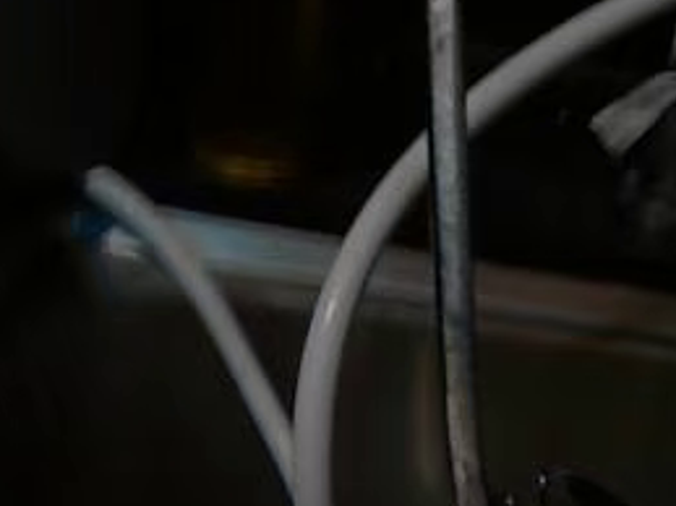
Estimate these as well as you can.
the depth at the spot at [165, 223]?
Answer: Approximately 43.0 centimetres
The spot at [254, 191] is how far from the spot at [100, 243]?
Answer: Approximately 6.6 centimetres
Between the spot at [531, 345] and the spot at [664, 76], what's the distance?
Answer: Approximately 11.5 centimetres
How far does the camera sit from the spot at [100, 243]?
Answer: Approximately 43.0 centimetres
Tell me how far into the scene the spot at [531, 345] sits, measured from the camera.
Answer: Approximately 40.7 centimetres
